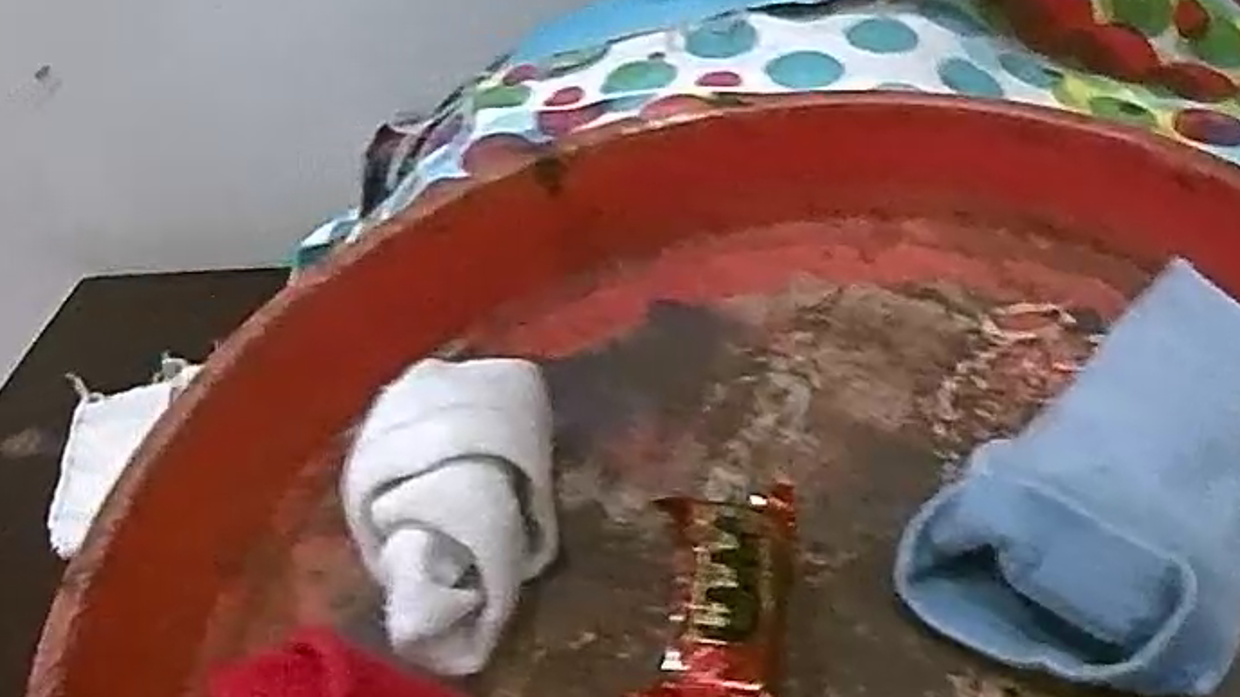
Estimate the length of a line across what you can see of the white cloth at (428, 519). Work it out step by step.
Actual span ~ 4.3 cm
Opposite edges: (347, 523), (554, 513)
Apparent span = sqrt((554 - 347)**2 + (523 - 513)**2) = 207 px
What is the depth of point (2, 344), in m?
0.68
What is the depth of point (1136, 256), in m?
0.28
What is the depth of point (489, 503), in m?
0.21
